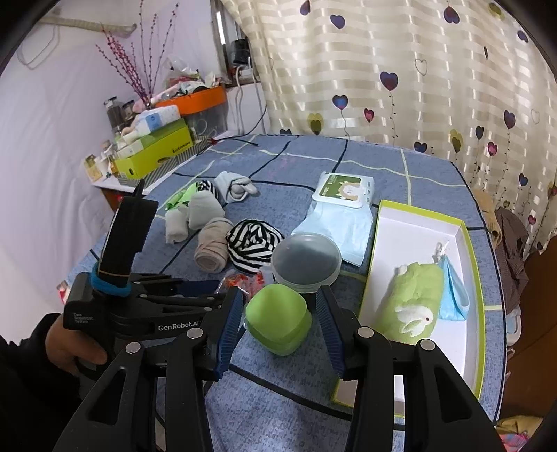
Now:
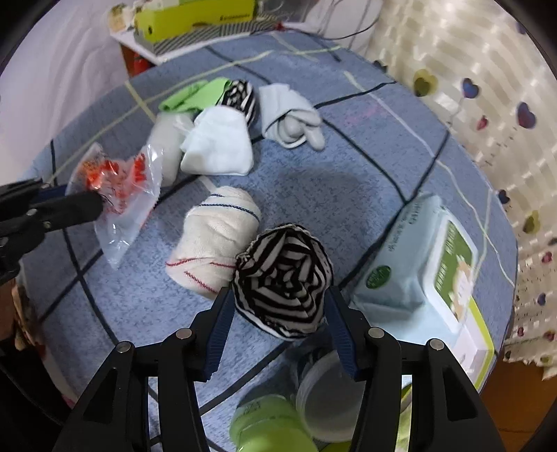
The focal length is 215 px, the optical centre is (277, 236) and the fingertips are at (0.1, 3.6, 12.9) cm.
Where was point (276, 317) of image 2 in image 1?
[252, 253]
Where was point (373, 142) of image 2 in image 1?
[288, 177]
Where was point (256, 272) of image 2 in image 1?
[237, 242]
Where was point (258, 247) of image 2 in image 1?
[234, 230]
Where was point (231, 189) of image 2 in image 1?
[215, 218]
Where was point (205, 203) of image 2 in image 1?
[204, 227]
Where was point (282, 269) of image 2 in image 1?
[249, 236]
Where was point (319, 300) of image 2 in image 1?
[275, 243]
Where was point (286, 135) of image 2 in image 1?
[235, 194]
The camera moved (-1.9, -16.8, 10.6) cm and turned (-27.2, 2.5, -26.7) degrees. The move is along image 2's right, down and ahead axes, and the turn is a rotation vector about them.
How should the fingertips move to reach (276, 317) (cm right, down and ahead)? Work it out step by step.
In image 1: (252, 253)
Lens distortion: small
With the camera's turn undone = (252, 253) rotated by (27.2, -2.5, 26.7) degrees = (260, 132)
Shift in y = 132 - 317 = -185 px
Pixels from centre = 132 - 236 = -104 px
Depth = (focal length * move down - pixels from centre * move ahead) / shift = (215 * (-16.8) - (-104) * 10.6) / (-185) = (-3612 - (-1102.4)) / (-185) = -2509.6 / (-185) = 13.6 cm
Right of the camera ~ -0.1 cm
Down from the camera ~ 5.4 cm
Offset = (right, down, depth) - fingertips = (-0.1, 5.4, 13.6) - (0.1, 3.6, 12.9) = (-0.2, 1.8, 0.7) cm
Between the fingers? no
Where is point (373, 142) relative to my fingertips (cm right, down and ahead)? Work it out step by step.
In image 1: (288, 177)
Lens distortion: too large to triangulate
Depth by eye ~ 23.9 cm
Right of the camera ~ 12.3 cm
Down from the camera ~ -12.2 cm
Offset = (right, down, depth) - fingertips = (12.3, -12.2, 23.9) - (0.1, 3.6, 12.9) = (12.2, -15.8, 11.0) cm
Between the fingers? no
